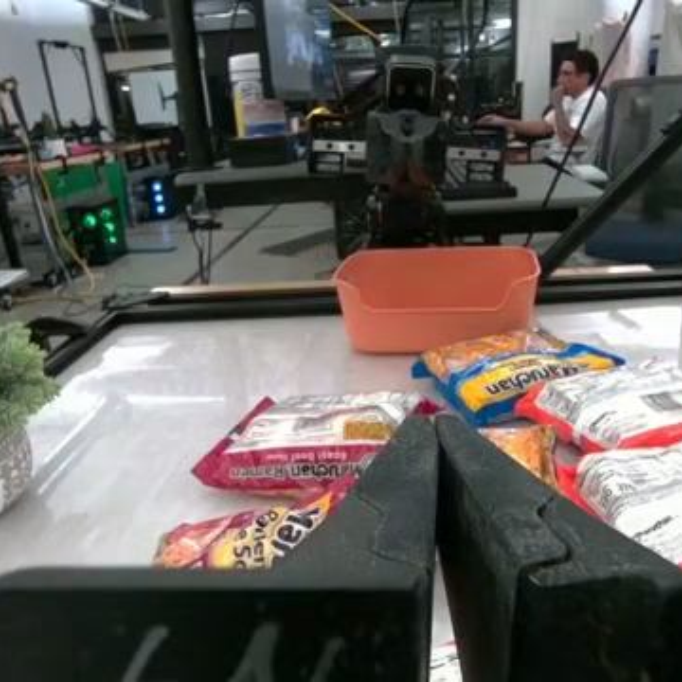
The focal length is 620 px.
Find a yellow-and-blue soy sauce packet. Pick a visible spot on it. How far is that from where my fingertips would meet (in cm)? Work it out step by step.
Where the fingertips would meet: at (437, 453), depth ≈ 11.0 cm
Yellow-and-blue soy sauce packet: at (485, 370), depth ≈ 49.8 cm
Ahead = object depth − fingertip depth = 49.8 − 11.0 = 38.8 cm
Right of the fingertips ≈ 7.5 cm
Down from the fingertips ≈ 0.1 cm
Straight-line distance = √(ahead² + right² + down²) = √(38.8² + 7.5² + 0.1²) = 39.5 cm
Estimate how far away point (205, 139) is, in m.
1.16
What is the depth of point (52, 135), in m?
4.74
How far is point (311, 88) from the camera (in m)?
1.25
